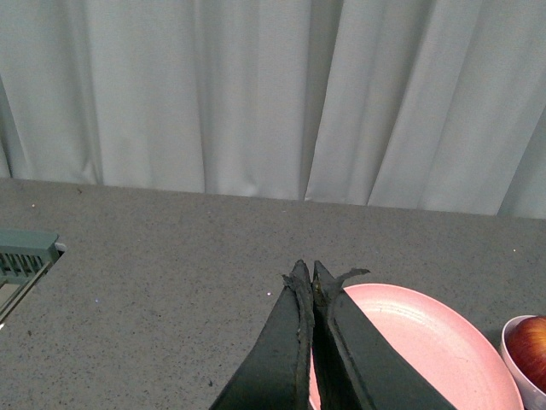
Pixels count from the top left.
Point x=272, y=43 sits 53.0 centimeters from the camera.
The plate seen at x=427, y=341 sits 41.4 centimeters from the camera.
The apple seen at x=534, y=346 sits 35.6 centimeters from the camera.
